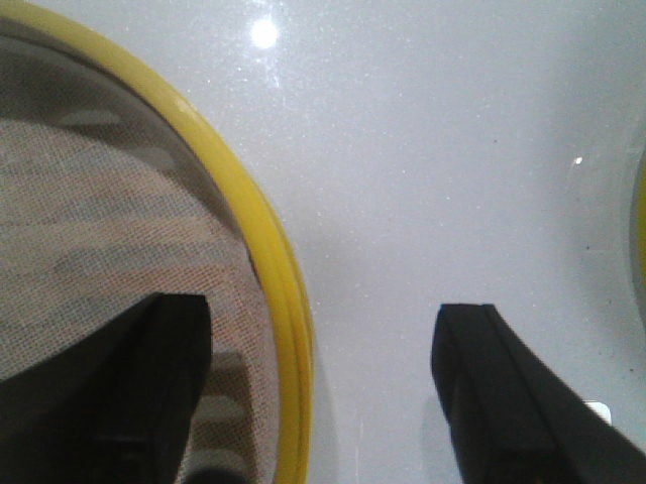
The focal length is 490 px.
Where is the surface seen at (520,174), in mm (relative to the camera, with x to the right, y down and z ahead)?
(74, -17, 187)

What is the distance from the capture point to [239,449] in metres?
0.150

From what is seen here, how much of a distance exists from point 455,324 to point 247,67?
13.4 cm

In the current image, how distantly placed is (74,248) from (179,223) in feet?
0.115

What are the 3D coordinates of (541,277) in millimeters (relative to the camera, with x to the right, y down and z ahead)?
(80, 21, 182)

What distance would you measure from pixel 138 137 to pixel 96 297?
0.052 metres

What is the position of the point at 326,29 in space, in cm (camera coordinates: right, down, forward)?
(0.1, -7.4, 19.5)

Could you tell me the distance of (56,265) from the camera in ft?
0.520

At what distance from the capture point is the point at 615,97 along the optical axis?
0.191 m

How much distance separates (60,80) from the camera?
0.497 ft

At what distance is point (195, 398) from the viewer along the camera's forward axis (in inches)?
3.92

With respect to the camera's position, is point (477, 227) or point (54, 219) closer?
point (54, 219)

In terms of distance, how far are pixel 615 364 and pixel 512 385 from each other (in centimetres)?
12.2

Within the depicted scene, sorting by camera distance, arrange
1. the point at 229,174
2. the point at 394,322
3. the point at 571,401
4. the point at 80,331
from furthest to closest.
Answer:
1. the point at 394,322
2. the point at 80,331
3. the point at 229,174
4. the point at 571,401

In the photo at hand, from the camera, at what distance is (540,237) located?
0.184 meters

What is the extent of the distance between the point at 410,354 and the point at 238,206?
92 mm

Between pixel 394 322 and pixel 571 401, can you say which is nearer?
pixel 571 401

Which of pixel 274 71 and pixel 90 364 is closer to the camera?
pixel 90 364

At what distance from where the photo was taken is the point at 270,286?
4.83 inches

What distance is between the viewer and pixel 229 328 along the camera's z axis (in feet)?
0.498

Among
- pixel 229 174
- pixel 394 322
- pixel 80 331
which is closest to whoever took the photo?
pixel 229 174

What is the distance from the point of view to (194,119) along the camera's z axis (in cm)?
12.8
